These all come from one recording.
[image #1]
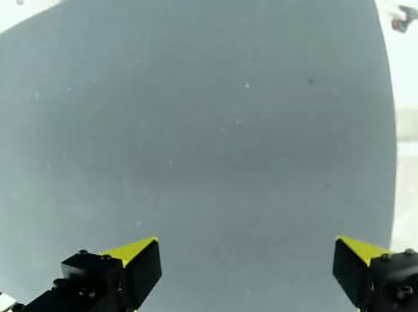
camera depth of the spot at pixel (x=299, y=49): 30.8 centimeters
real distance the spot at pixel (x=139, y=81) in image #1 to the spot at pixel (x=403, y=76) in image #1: 142.8 centimeters
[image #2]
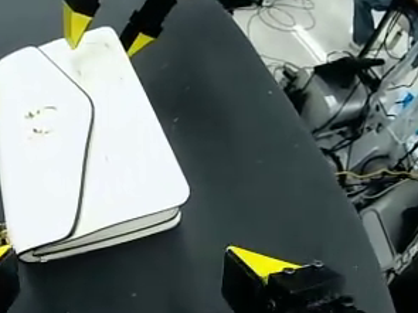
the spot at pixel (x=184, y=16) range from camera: 40.9 centimeters
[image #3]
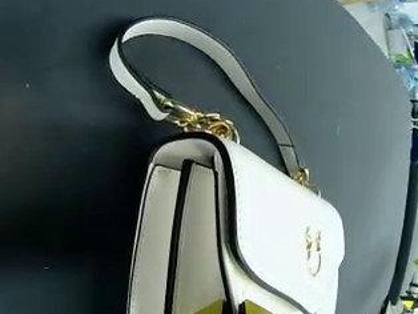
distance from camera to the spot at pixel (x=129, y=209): 16.3 centimeters
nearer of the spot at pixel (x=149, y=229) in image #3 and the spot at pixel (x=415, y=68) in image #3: the spot at pixel (x=149, y=229) in image #3
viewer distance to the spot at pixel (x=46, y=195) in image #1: 38.1 centimeters
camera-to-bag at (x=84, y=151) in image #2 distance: 21.1 centimeters
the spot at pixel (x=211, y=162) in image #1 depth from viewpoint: 33.1 centimeters
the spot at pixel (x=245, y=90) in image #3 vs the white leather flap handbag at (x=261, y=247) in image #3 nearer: the white leather flap handbag at (x=261, y=247) in image #3
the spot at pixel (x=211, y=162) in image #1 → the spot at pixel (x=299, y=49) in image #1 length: 20.2 centimeters
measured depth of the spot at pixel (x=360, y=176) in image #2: 108.4 centimeters
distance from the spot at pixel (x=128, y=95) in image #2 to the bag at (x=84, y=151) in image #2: 6.7 centimeters
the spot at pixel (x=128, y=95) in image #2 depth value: 24.8 centimeters
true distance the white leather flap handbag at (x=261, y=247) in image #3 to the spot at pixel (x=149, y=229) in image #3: 5.9 centimeters
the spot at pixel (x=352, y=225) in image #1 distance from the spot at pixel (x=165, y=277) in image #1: 29.2 centimeters
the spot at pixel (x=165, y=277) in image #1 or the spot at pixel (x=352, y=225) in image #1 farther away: the spot at pixel (x=165, y=277) in image #1
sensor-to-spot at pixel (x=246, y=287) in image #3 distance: 10.8 centimeters
